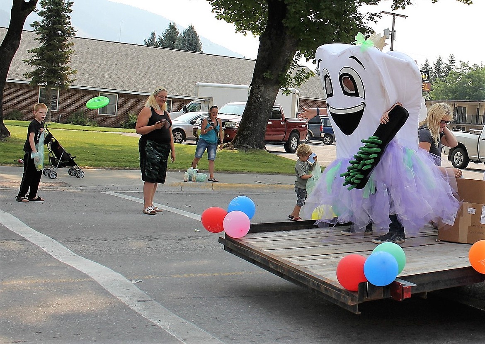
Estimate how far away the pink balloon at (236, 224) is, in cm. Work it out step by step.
Edges: (236, 210), (236, 238)
Real span ≈ 26.1 cm
Span in pixels = 238 - 210 = 28 px
Focal length ≈ 560 px
Distance from the camera = focal length × real span / span in pixels = 560 × 26.1 / 28 = 522.0 cm
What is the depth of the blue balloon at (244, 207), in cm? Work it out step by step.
Edges: (229, 203), (255, 211)
Real span ≈ 28.6 cm
Span in pixels = √((255 - 229)² + (211 - 203)²) = 27 px
Distance from the camera = focal length × real span / span in pixels = 560 × 28.6 / 27 = 593.2 cm
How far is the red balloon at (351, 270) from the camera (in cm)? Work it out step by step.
Edges: (352, 254), (352, 291)
Real span ≈ 25.0 cm
Span in pixels = 291 - 254 = 37 px
Distance from the camera = focal length × real span / span in pixels = 560 × 25.0 / 37 = 378.4 cm
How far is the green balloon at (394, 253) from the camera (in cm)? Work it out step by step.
Edges: (376, 246), (404, 268)
Real span ≈ 25.0 cm
Span in pixels = √((404 - 376)² + (268 - 246)²) = 36 px
Distance from the camera = focal length × real span / span in pixels = 560 × 25.0 / 36 = 388.9 cm
